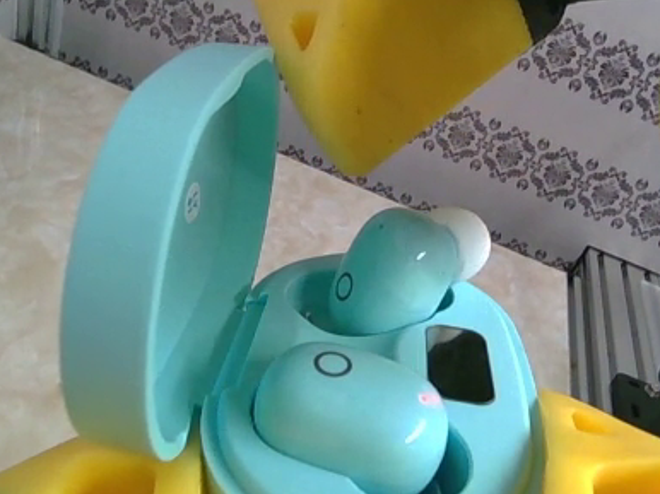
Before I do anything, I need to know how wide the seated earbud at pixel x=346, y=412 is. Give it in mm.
approx. 14 mm
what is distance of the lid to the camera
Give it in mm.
approx. 64 mm
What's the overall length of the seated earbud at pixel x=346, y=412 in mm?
approx. 23 mm
